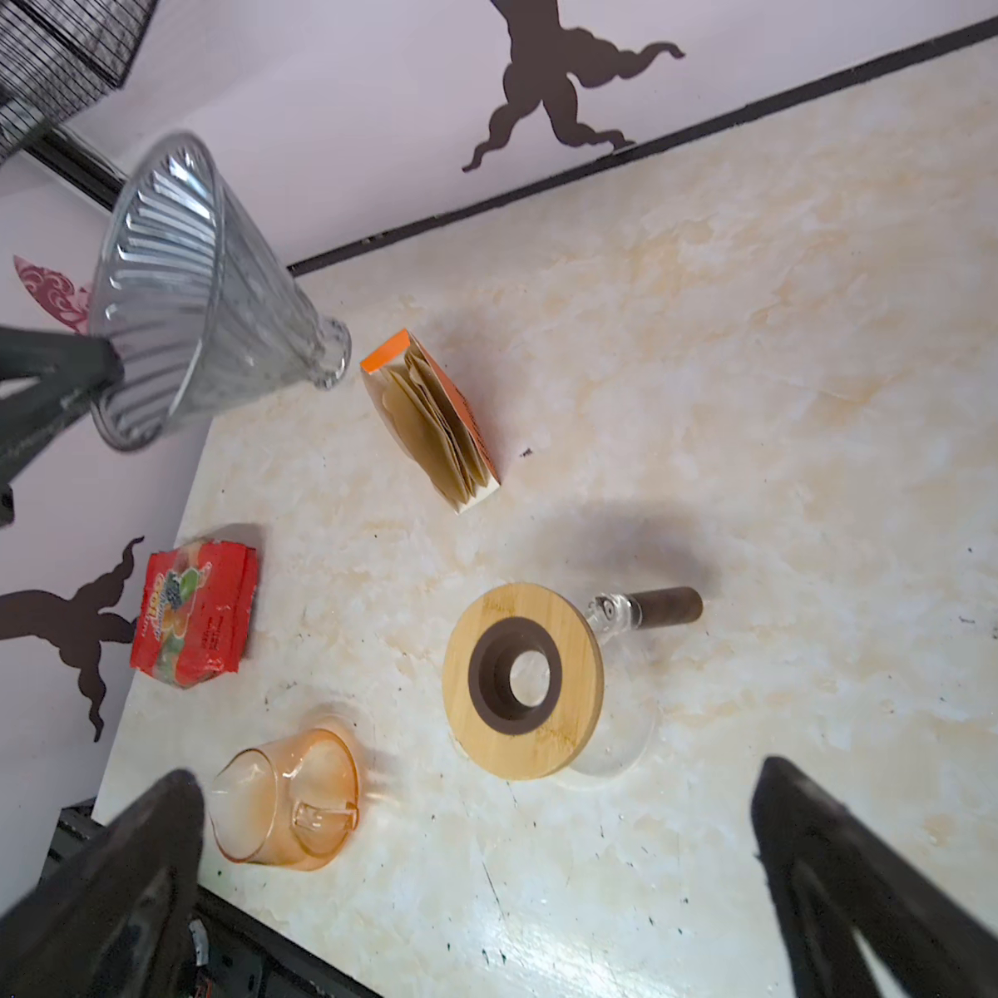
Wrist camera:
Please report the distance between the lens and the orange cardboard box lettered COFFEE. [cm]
49.1 centimeters
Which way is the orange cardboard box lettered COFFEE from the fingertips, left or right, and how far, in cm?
4.6 centimeters to the left
